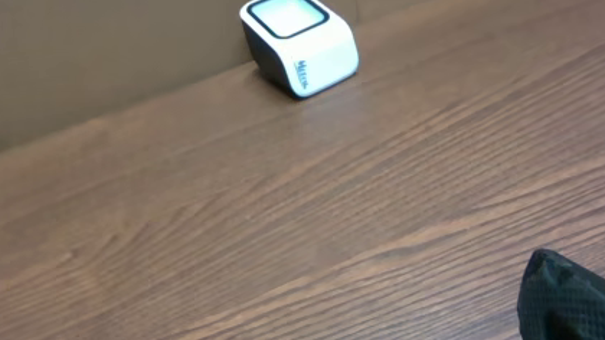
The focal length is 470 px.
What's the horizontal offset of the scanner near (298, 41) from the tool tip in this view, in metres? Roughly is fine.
0.06 m to the right.

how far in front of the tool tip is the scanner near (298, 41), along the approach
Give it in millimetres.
409 mm.

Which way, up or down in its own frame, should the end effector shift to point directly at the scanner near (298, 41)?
Down.

